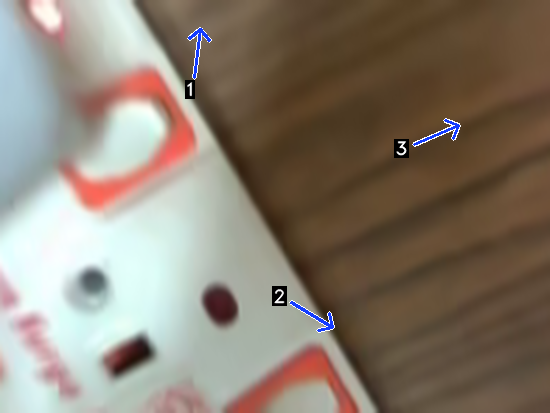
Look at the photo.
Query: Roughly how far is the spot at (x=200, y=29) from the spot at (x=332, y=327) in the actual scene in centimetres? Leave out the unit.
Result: 6.1
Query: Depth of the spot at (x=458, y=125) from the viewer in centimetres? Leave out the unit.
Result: 17.3
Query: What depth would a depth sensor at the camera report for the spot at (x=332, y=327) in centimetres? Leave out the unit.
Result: 17.7
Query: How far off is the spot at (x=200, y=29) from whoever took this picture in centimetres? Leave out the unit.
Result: 16.5
